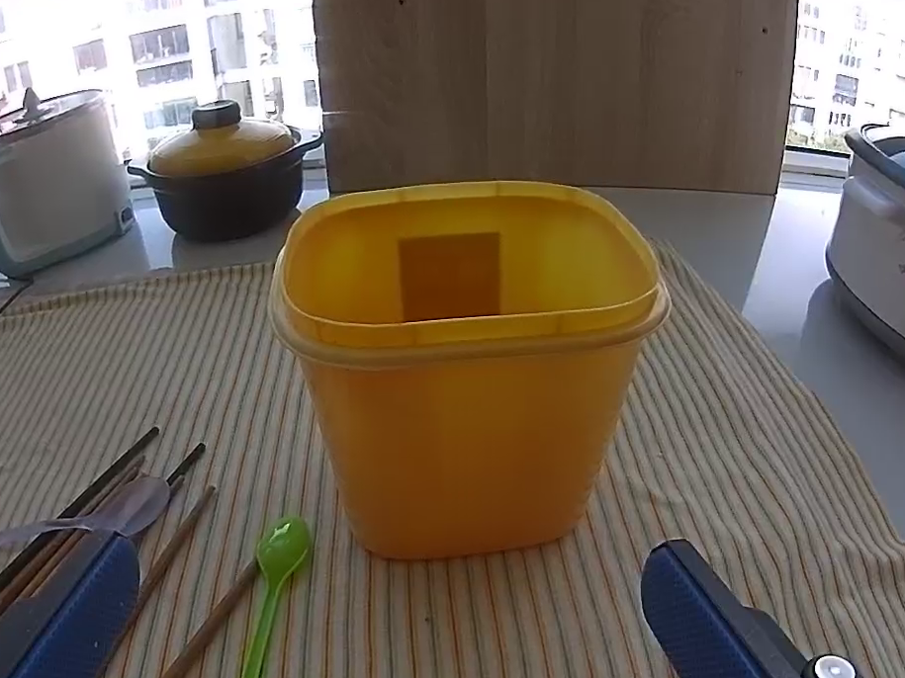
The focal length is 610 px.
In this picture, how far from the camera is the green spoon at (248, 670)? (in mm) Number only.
232

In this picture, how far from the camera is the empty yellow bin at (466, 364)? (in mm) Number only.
187

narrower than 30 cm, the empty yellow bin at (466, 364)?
yes

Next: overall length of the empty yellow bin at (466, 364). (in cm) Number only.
17.2

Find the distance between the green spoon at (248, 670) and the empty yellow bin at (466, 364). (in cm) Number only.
16.4

